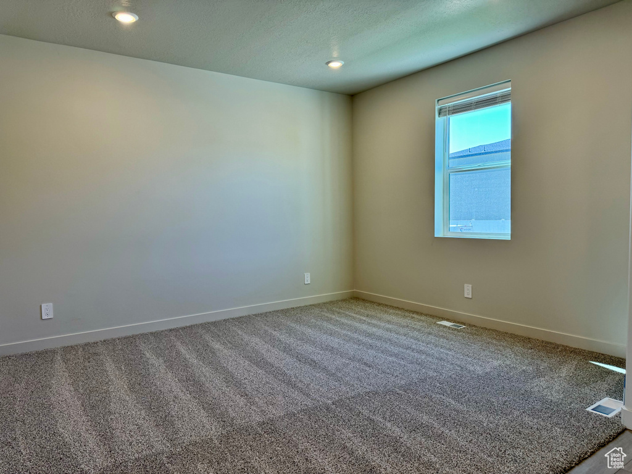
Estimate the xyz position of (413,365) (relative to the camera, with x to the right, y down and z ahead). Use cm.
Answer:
(65, 85, 281)

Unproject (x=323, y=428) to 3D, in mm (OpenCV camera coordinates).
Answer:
(33, 889, 1971)

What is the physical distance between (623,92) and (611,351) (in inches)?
67.8

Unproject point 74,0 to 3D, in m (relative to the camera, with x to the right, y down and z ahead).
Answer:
(-1.49, -1.46, 2.62)

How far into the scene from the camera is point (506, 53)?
3426 millimetres

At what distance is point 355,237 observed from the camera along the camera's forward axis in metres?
5.05

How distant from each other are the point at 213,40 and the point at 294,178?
5.47 ft

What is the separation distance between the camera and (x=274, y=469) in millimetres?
1649

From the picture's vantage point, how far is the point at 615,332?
2.88 m

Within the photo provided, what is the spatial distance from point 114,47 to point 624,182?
152 inches

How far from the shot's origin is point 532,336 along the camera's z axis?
11.0 ft

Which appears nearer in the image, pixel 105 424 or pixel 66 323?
pixel 105 424

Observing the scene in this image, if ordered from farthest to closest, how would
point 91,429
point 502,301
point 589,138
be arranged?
point 502,301, point 589,138, point 91,429

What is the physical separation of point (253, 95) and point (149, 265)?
193 cm

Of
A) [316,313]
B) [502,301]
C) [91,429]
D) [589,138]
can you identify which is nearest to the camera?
[91,429]

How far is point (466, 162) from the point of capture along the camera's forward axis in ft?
12.7

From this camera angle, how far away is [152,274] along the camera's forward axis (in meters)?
3.75

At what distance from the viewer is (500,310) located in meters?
3.58

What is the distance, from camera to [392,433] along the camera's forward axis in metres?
1.92

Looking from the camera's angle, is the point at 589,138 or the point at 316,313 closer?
the point at 589,138

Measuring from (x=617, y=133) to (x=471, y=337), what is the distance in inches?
69.7

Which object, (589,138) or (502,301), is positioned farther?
(502,301)

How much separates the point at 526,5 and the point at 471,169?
1.39 metres
